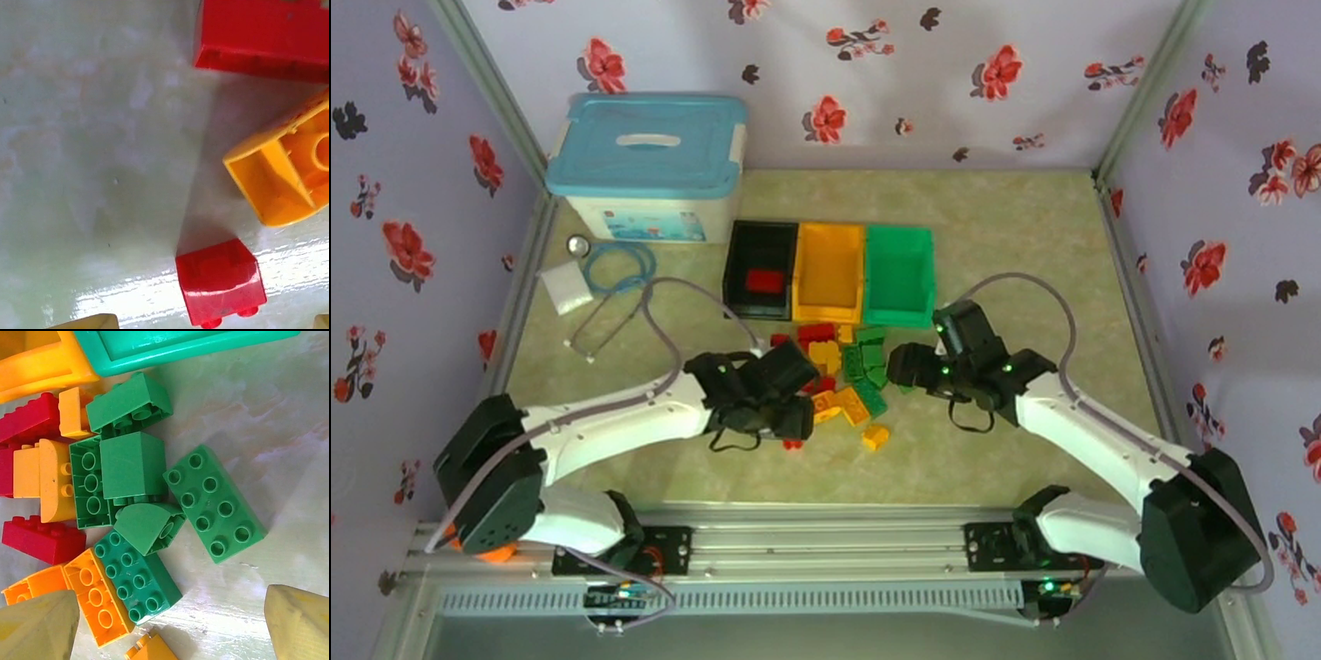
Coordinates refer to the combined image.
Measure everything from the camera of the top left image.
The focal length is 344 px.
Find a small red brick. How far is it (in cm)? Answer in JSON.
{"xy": [220, 282], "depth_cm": 13.9}
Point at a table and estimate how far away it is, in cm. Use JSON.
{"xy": [37, 169], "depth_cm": 14.4}
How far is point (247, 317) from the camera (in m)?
0.170
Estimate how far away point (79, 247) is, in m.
0.152
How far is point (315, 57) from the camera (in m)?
0.124
